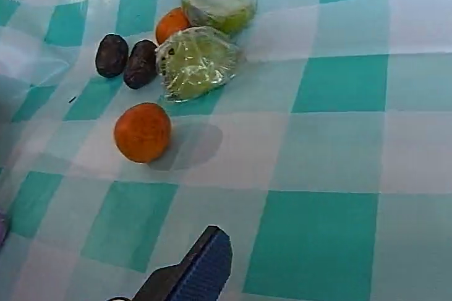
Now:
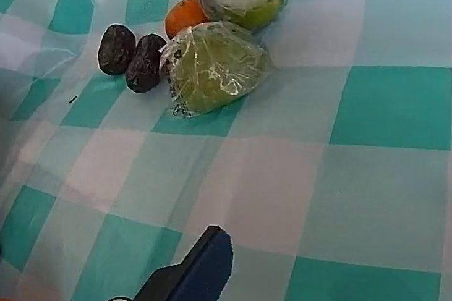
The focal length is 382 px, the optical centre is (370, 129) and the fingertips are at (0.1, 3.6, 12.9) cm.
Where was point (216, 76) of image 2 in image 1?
[203, 68]
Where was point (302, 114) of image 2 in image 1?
[270, 94]
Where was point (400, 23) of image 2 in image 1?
[347, 23]
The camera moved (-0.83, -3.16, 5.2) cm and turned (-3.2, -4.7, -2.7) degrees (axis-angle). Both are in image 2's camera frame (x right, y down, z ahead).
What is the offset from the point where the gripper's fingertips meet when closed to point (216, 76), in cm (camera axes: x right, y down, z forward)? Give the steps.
In image 1: (203, 68)
Lens distortion: too large to triangulate
Estimated depth: about 19.4 cm
Right of the camera: about -8.3 cm
Down from the camera: about -2.9 cm
Offset = (right, down, depth) - fingertips = (-8.3, -2.9, 19.4) - (0.1, 3.6, 12.9) = (-8.4, -6.5, 6.5) cm
Would closing now pinch that exact spot? no
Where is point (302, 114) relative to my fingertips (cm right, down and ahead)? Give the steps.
In image 1: (270, 94)
Lens distortion: small
Corrected for the turn = (270, 94) rotated by (3.2, 4.7, 2.7) degrees = (305, 69)
Shift in y = 69 - 114 = -45 px
Pixels from centre = 69 - 129 = -60 px
Depth = (focal length * move down - pixels from centre * move ahead) / shift = (382 * (-3.16) - (-60) * 5.2) / (-45) = (-1207.12 - (-312)) / (-45) = -895.12 / (-45) = 19.9 cm
Right of the camera = (x - centre x) * depth / focal length = (302 - 370) * 19.9 / 382 = -3.5 cm
Down from the camera = (y - centre y) * depth / focal length = (114 - 129) * 19.9 / 382 = -0.8 cm
Offset = (right, down, depth) - fingertips = (-3.5, -0.8, 19.9) - (0.1, 3.6, 12.9) = (-3.6, -4.4, 7.0) cm
Would closing now pinch that exact spot? no
